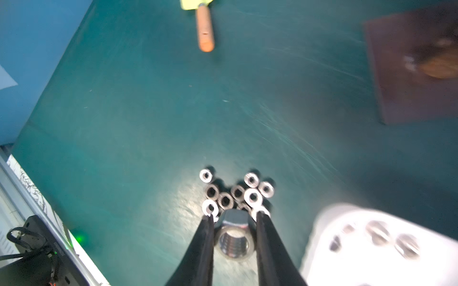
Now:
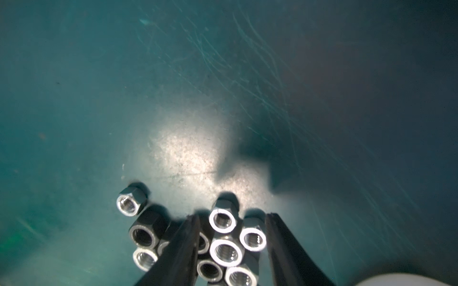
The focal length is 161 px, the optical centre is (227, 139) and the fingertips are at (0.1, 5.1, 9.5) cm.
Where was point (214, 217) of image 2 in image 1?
[248, 178]
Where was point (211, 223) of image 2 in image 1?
[246, 182]
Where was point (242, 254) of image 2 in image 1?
[262, 198]
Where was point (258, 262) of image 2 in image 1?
[269, 202]
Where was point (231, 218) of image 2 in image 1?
[256, 180]
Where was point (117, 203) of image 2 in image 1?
[200, 174]
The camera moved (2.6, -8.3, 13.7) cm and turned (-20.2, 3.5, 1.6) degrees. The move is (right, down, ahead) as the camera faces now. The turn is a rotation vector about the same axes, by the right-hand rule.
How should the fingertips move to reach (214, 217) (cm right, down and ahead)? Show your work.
Match in image 1: (248, 178)
Lens distortion: small
Without the rotation = (248, 178) rotated by (20.2, -3.5, -1.6) degrees = (238, 120)
Shift in y = 120 - 217 = -97 px
Pixels from centre = 120 - 139 = -19 px
Depth = (focal length * move down - pixels from centre * move ahead) / shift = (161 * (-8.3) - (-19) * 13.7) / (-97) = (-1336.3 - (-260.3)) / (-97) = -1076 / (-97) = 11.1 cm
Right of the camera: about -0.9 cm
Down from the camera: about 5.0 cm
From the fingertips = (right, down, depth) - fingertips = (-0.9, 5.0, 11.1) - (0.1, 5.1, 9.5) = (-1.0, -0.1, 1.6) cm
Is that point where the fingertips would close? maybe
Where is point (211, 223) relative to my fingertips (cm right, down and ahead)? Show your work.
Match in image 1: (246, 182)
Lens distortion: small
Without the rotation = (246, 182) rotated by (20.2, -3.5, -1.6) degrees = (236, 124)
Shift in y = 124 - 223 = -99 px
Pixels from centre = 124 - 139 = -15 px
Depth = (focal length * move down - pixels from centre * move ahead) / shift = (161 * (-8.3) - (-15) * 13.7) / (-99) = (-1336.3 - (-205.5)) / (-99) = -1130.8 / (-99) = 11.4 cm
Right of the camera: about -1.1 cm
Down from the camera: about 5.6 cm
From the fingertips = (right, down, depth) - fingertips = (-1.1, 5.6, 11.4) - (0.1, 5.1, 9.5) = (-1.2, 0.5, 1.9) cm
Is that point where the fingertips would close? maybe
